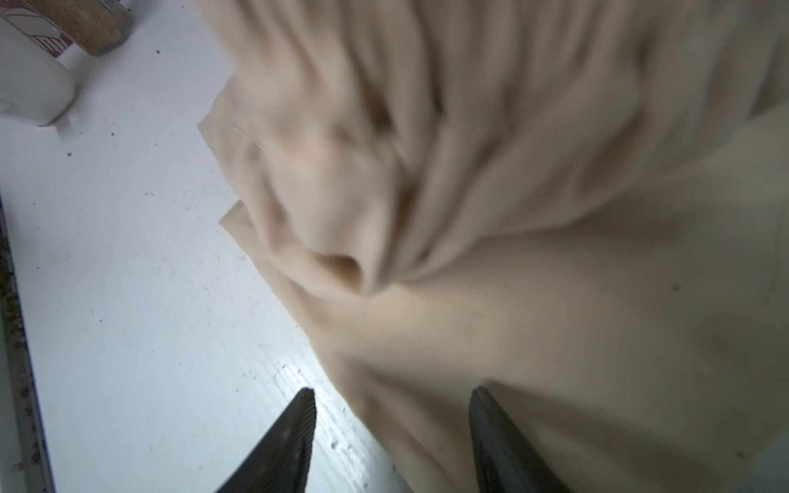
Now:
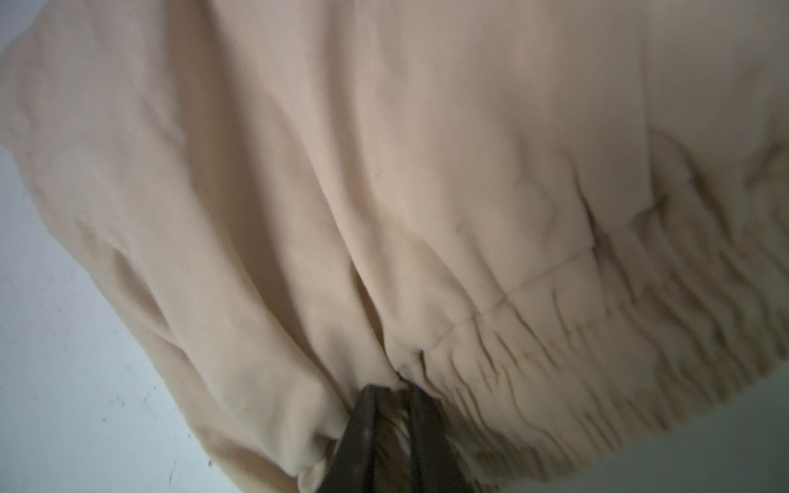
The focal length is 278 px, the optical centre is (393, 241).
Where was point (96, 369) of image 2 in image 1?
[234, 345]
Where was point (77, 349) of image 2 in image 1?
[219, 325]
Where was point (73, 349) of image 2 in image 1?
[215, 324]
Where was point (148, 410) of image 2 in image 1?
[278, 387]
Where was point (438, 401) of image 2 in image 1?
moved
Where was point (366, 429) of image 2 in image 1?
on the gripper
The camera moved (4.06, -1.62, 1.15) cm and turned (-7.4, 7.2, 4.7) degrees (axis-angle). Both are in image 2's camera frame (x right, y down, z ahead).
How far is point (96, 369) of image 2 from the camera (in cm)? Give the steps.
In image 1: (234, 345)
Lens distortion: small
Without the rotation = (234, 345) rotated by (7.4, -7.2, -4.7) degrees = (201, 327)
Parallax in x = 201 − 96 = 105 px
Pixels from centre = 201 − 393 = -192 px
Depth = (focal length × move right − pixels from centre × move ahead) ÷ parallax = (278 × 4.06 − (-192) × 1.15) ÷ 105 = (1128.68 − (-220.8)) ÷ 105 = 1349.48 ÷ 105 = 12.9 cm
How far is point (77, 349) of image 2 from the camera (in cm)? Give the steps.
In image 1: (219, 325)
Lens distortion: small
Without the rotation = (219, 325) rotated by (7.4, -7.2, -4.7) degrees = (180, 309)
Parallax in x = 180 − 77 = 103 px
Pixels from centre = 180 − 393 = -213 px
Depth = (focal length × move right − pixels from centre × move ahead) ÷ parallax = (278 × 4.06 − (-213) × 1.15) ÷ 103 = (1128.68 − (-244.95)) ÷ 103 = 1373.63 ÷ 103 = 13.3 cm
